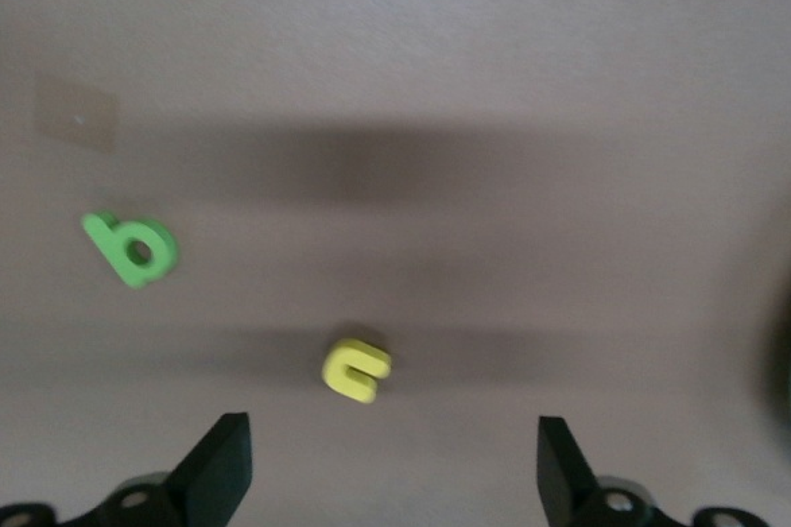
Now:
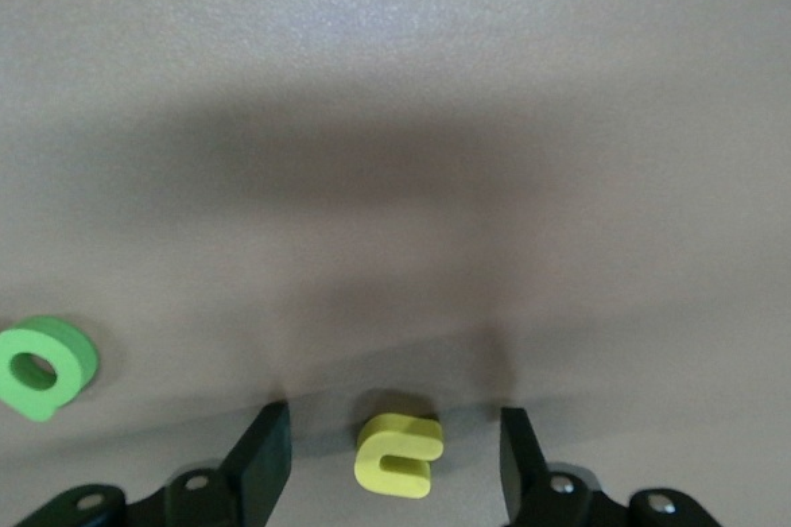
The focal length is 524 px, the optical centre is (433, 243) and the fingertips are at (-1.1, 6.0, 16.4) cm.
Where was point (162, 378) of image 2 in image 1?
[215, 280]
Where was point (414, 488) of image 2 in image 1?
[363, 395]
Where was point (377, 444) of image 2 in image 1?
[343, 356]
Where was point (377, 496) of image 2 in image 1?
[336, 393]
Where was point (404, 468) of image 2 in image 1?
[359, 378]
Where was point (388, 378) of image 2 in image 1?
[362, 314]
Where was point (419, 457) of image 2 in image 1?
[372, 373]
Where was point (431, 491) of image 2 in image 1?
[376, 399]
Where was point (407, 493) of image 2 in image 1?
[358, 398]
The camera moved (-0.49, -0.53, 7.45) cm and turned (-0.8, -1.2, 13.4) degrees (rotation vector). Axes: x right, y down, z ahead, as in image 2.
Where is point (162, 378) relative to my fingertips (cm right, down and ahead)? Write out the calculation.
Same point in image 1: (215, 280)
Lens distortion: small
With the camera's turn undone = (215, 280) rotated by (0.8, 1.2, -13.4) degrees = (241, 320)
Disparity in x = 241 - 162 = 79 px
Pixels from centre = 241 - 433 = -192 px
Depth = (focal length * move right - pixels from centre * move ahead) / disparity = (524 * (-0.49) - (-192) * 7.45) / 79 = (-256.76 - (-1430.4)) / 79 = 1173.64 / 79 = 14.9 cm
Right of the camera = (x - centre x) * depth / focal length = (162 - 433) * 14.9 / 524 = -7.7 cm
Down from the camera = (y - centre y) * depth / focal length = (378 - 243) * 14.9 / 524 = 3.8 cm
Offset = (right, down, depth) - fingertips = (-7.7, 3.8, 14.9) - (-1.1, 6.0, 16.4) = (-6.6, -2.2, -1.5) cm
Between the fingers? no
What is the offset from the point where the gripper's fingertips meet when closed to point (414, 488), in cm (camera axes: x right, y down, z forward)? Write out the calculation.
Same point in image 1: (363, 395)
Lens distortion: small
With the camera's turn undone = (363, 395) rotated by (0.8, 1.2, -13.4) degrees = (410, 398)
Disparity in y = 398 - 488 = -90 px
Pixels from centre = 398 - 243 = 155 px
Depth = (focal length * move down - pixels from centre * move ahead) / disparity = (524 * (-0.53) - 155 * 7.45) / (-90) = (-277.72 - 1154.75) / (-90) = -1432.47 / (-90) = 15.9 cm
Right of the camera = (x - centre x) * depth / focal length = (414 - 433) * 15.9 / 524 = -0.6 cm
Down from the camera = (y - centre y) * depth / focal length = (488 - 243) * 15.9 / 524 = 7.4 cm
Offset = (right, down, depth) - fingertips = (-0.6, 7.4, 15.9) - (-1.1, 6.0, 16.4) = (0.5, 1.4, -0.5) cm
Between the fingers? maybe
